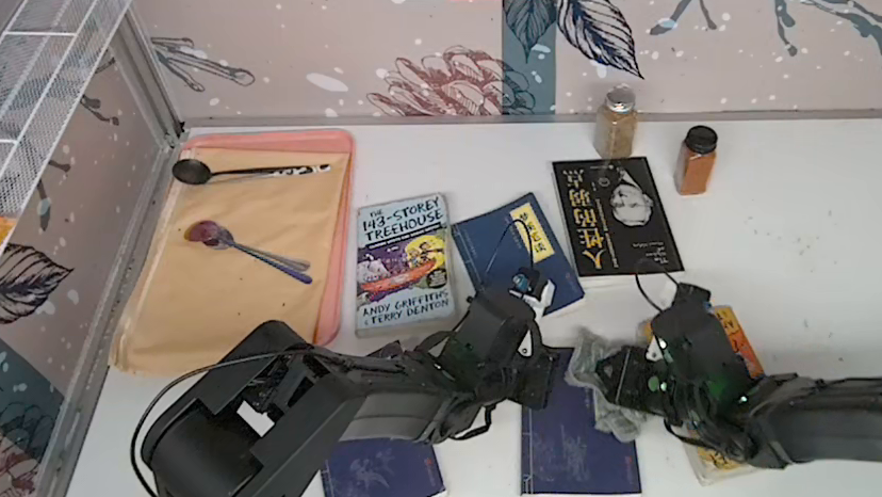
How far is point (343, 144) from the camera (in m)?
1.198
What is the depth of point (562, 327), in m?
0.996
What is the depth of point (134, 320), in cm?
99.0
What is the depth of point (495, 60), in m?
1.213
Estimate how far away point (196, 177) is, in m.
1.149
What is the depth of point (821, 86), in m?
1.245
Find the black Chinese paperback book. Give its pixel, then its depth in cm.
(617, 222), 108.5 cm
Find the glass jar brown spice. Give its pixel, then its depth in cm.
(617, 130), 112.6 cm
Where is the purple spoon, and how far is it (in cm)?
(207, 231), 109.1 cm
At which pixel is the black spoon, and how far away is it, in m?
(189, 172), 1.151 m
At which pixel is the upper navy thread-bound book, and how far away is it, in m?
(495, 243), 1.077 m
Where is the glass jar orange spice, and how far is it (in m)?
(693, 167), 1.097 m
